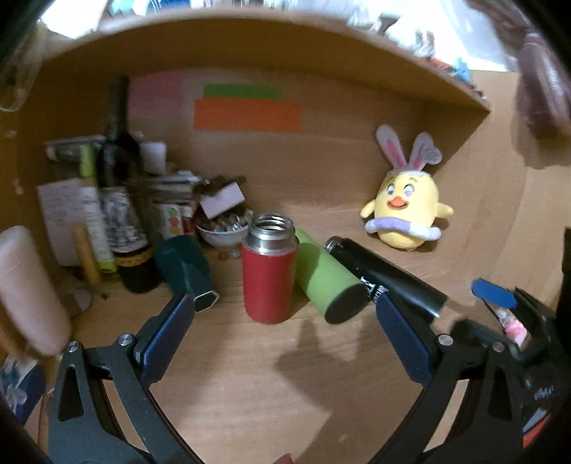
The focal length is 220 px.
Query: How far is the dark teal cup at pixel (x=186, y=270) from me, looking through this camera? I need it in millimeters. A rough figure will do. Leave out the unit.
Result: 247
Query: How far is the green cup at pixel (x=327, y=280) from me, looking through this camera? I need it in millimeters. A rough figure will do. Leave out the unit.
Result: 258
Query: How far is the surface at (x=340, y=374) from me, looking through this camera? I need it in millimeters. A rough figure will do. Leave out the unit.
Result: 196
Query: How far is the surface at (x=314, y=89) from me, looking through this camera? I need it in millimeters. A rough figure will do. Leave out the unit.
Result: 375
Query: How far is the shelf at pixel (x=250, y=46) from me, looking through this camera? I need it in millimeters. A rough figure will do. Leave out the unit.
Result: 222
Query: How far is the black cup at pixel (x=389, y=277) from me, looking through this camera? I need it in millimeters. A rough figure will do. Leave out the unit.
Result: 271
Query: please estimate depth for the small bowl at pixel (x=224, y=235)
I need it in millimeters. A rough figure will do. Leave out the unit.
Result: 357
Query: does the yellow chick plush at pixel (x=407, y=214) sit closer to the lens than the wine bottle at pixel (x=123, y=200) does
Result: no
